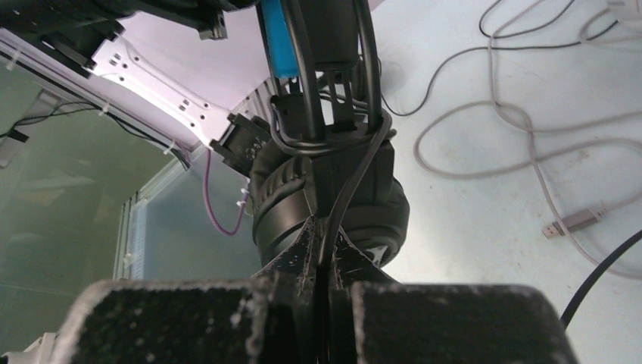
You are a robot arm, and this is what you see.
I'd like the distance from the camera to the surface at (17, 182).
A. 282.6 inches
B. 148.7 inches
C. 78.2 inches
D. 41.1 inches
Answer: D
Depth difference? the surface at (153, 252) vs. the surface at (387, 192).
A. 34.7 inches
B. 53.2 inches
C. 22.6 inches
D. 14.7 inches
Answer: C
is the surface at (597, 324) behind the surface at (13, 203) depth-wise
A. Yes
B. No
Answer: B
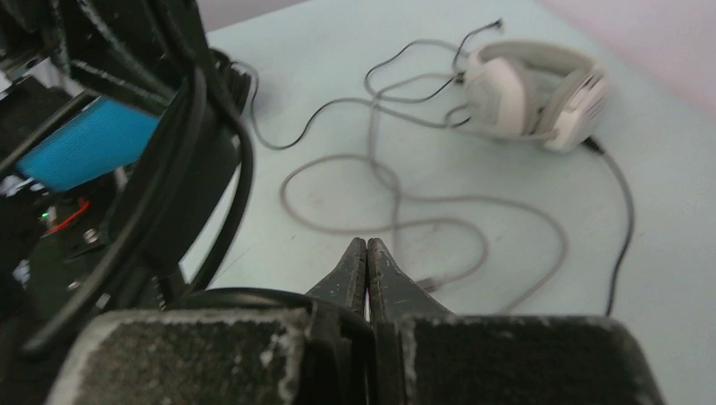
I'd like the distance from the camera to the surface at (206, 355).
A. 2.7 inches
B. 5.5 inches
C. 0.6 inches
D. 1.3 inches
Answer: D
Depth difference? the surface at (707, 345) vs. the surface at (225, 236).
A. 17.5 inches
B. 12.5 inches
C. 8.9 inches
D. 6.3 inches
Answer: C
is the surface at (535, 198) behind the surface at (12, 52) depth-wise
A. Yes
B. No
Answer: A
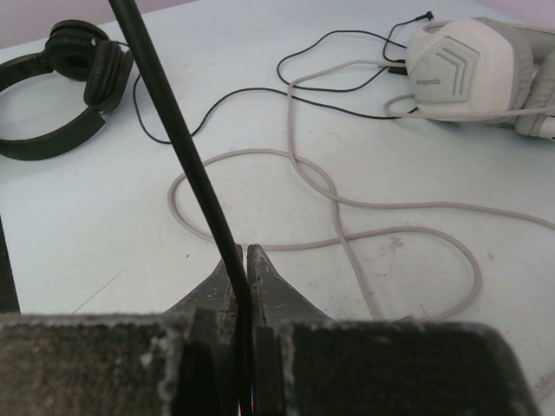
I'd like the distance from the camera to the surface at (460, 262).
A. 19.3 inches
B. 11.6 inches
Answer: B
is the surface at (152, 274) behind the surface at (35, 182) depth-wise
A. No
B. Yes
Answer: A
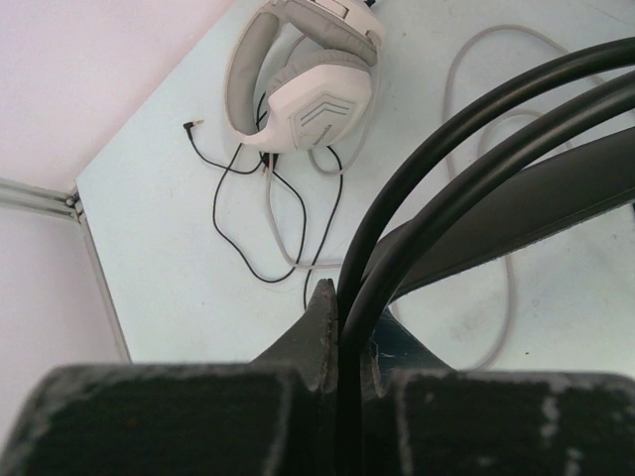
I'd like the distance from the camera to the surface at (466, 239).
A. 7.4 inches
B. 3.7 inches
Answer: B
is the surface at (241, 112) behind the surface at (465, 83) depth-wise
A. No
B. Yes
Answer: B
